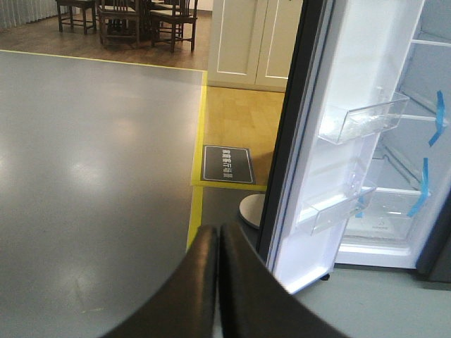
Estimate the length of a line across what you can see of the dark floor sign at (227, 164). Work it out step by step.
Real span ≈ 29.4 cm
Opposite edges: (203, 162), (251, 166)
Span in the image = √((251 − 203)² + (166 − 162)²) = 48 px
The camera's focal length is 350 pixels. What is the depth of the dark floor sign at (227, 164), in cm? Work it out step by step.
Distance from the camera = focal length × real span / span in the image = 350 × 29.4 / 48 = 214.4 cm
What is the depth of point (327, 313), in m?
1.211
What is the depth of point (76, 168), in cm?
188.6
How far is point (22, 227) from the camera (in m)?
1.438
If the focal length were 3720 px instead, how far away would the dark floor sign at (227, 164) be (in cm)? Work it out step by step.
Distance from the camera = focal length × real span / span in the image = 3720 × 29.4 / 48 = 2278.5 cm
